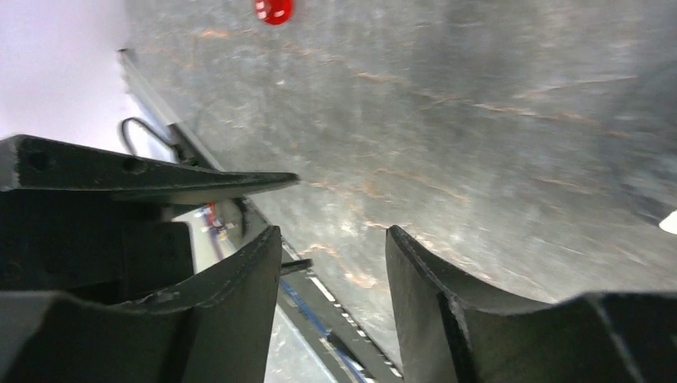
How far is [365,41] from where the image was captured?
185 millimetres

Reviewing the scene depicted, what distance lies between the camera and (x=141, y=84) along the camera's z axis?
0.546 m

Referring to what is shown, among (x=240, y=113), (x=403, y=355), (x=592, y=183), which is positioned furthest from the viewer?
(x=240, y=113)

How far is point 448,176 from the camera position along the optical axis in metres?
0.176

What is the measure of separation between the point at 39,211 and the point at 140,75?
18.67 inches

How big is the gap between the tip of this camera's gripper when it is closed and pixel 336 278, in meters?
0.162

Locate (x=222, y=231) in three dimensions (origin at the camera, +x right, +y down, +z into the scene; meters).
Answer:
(-0.156, 0.053, 0.470)

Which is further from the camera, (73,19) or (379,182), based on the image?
(73,19)

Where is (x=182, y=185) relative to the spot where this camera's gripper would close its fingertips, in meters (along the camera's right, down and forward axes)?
(-0.073, -0.020, 0.016)

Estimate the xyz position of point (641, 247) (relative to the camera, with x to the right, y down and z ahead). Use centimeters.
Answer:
(11.1, 2.0, 12.5)

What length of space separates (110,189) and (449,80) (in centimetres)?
15.8

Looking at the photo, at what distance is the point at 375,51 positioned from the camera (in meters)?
0.182

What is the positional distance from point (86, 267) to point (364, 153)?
0.155 metres

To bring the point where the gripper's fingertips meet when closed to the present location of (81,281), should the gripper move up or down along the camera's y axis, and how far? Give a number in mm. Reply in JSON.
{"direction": "down", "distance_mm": 22}

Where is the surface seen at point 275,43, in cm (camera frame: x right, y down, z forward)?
(-4.3, -10.6, 24.5)

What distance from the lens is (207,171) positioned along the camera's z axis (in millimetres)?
175

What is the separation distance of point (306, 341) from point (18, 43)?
0.566 metres

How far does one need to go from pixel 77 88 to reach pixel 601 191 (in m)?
0.701

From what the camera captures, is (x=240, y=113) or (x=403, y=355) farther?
(x=240, y=113)

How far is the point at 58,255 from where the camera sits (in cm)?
14.3

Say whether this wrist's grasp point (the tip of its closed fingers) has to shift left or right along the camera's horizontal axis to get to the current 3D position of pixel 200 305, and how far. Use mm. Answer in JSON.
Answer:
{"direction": "left", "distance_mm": 24}

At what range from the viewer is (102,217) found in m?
0.161

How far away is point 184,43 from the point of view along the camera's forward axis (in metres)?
0.364

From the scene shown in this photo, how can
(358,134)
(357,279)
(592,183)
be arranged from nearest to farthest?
(592,183) → (358,134) → (357,279)

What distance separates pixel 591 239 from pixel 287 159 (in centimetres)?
21.6

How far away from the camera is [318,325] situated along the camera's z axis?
0.359 meters

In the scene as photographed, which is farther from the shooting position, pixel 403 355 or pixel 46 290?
pixel 46 290
